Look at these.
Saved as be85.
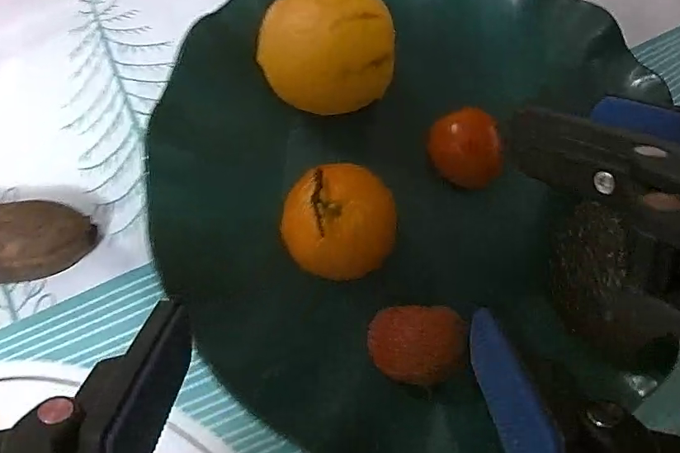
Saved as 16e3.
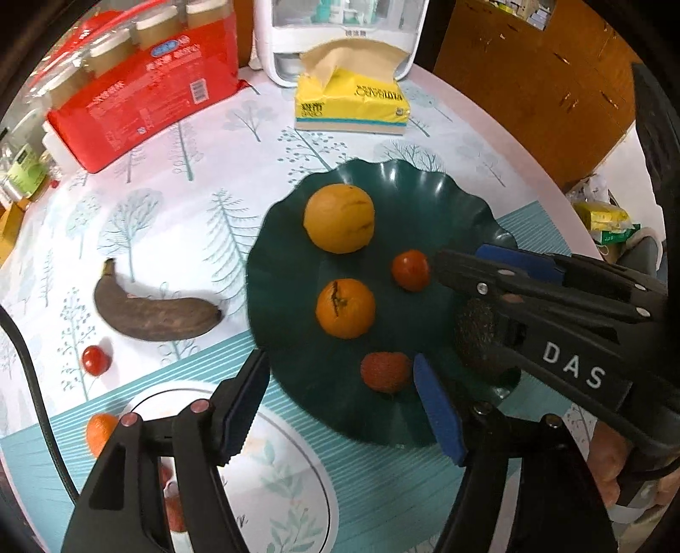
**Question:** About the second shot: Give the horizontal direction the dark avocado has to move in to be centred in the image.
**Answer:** Left.

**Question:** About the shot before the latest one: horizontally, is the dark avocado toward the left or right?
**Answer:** Right.

